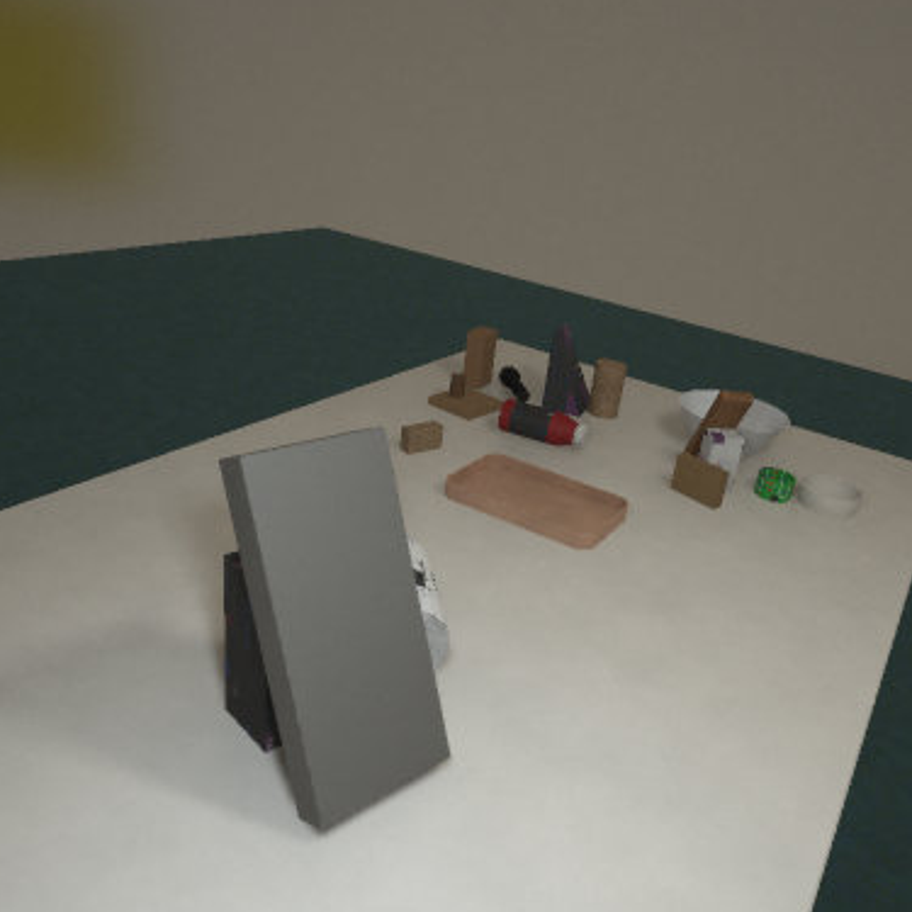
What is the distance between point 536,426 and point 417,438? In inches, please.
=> 6.6
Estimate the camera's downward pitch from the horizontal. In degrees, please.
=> 24
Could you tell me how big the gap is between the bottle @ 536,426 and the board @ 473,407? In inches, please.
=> 1.7
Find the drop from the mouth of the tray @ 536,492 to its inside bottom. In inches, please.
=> 0.7
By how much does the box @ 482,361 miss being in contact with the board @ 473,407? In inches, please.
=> 1.2
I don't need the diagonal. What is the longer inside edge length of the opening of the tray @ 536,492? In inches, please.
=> 7.3
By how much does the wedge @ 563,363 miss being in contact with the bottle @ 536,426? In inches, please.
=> 3.9
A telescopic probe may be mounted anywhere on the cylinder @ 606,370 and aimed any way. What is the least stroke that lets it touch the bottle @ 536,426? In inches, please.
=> 4.7
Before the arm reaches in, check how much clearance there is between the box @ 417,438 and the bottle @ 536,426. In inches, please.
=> 3.8
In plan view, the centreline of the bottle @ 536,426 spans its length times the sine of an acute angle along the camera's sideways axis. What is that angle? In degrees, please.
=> 66
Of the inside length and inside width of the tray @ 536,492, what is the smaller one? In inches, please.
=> 4.4
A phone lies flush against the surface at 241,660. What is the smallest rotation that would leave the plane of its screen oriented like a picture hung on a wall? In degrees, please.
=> 0
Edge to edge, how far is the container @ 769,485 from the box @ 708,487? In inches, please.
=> 2.9
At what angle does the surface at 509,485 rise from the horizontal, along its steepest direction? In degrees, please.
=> 1
